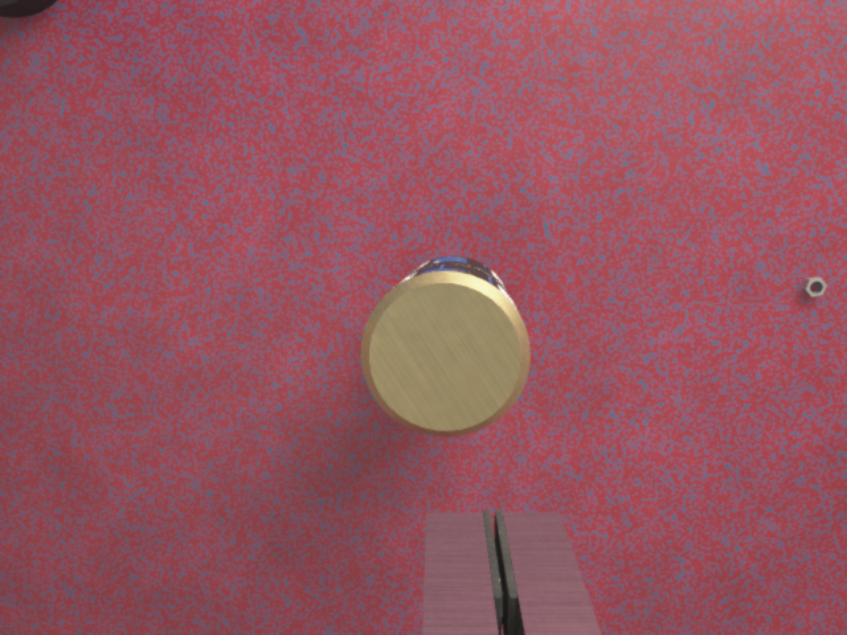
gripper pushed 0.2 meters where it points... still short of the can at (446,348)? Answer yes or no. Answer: no
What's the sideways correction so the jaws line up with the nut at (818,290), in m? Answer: right 0.201 meters
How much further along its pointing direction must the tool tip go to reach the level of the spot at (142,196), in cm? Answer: 25.1 centimeters
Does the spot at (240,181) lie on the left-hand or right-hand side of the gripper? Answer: left
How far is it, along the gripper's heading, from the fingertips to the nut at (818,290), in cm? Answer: 22.1 centimeters
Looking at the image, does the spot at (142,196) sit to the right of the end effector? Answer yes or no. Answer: no
